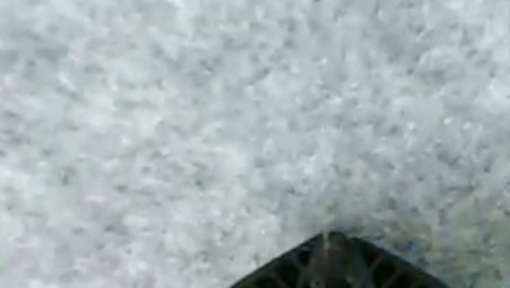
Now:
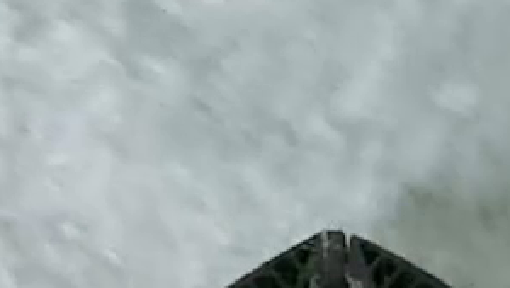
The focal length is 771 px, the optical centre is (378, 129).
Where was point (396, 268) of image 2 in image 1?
on the gripper
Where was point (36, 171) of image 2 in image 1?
out of view
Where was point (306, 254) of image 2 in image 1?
on the gripper
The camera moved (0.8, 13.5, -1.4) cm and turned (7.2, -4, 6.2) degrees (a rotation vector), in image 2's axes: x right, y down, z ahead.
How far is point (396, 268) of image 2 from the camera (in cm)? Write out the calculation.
Match in image 1: it moves with the camera, so can't triangulate
Estimated depth ≈ 11.5 cm
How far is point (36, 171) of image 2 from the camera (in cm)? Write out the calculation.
Match in image 1: out of view, so can't triangulate
Estimated depth ≈ 13.9 cm
